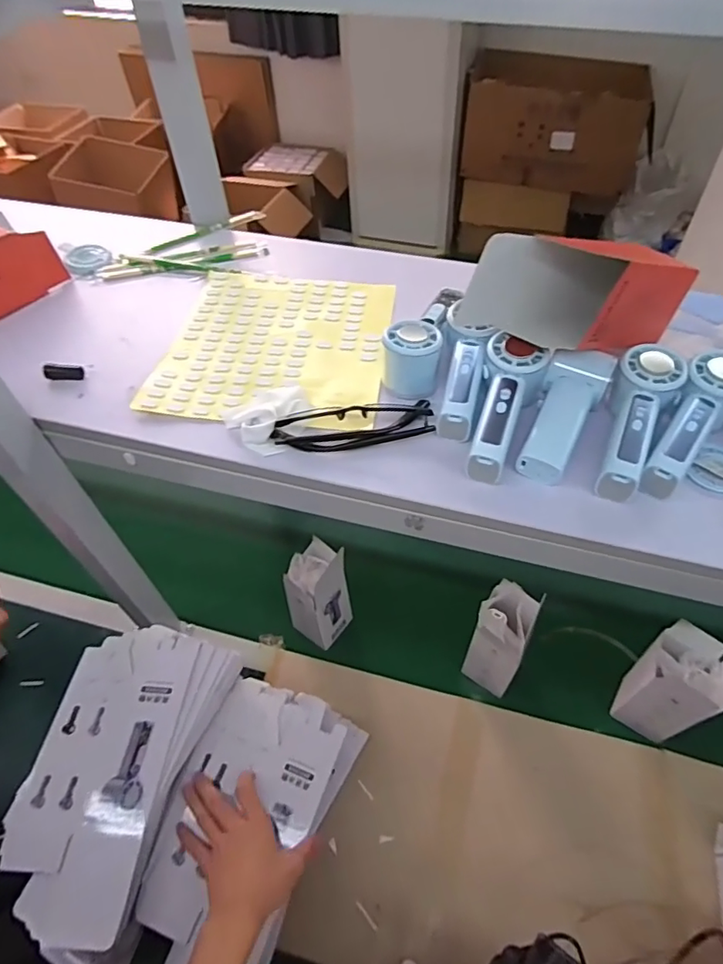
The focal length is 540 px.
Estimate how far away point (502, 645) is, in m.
0.73
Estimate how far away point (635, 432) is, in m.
0.46
